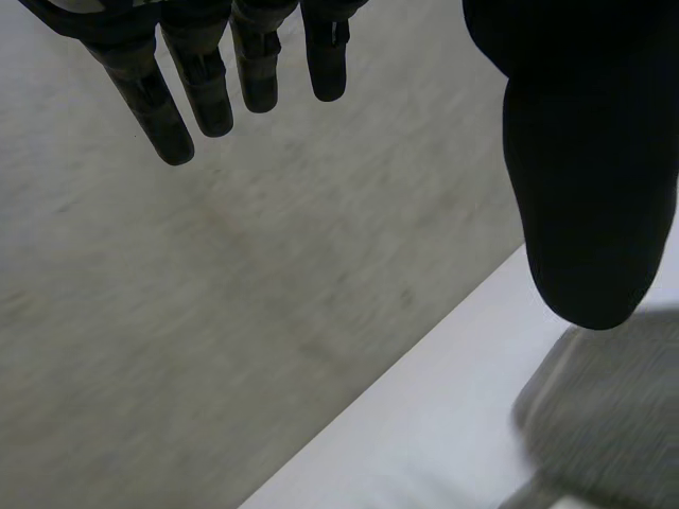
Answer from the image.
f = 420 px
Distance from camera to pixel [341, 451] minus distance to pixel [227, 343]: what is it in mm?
Approximately -89 mm
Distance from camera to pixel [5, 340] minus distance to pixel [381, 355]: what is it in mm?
Approximately -157 mm
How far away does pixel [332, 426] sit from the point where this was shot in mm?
Approximately 628 mm
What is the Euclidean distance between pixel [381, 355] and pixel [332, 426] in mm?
Approximately 140 mm
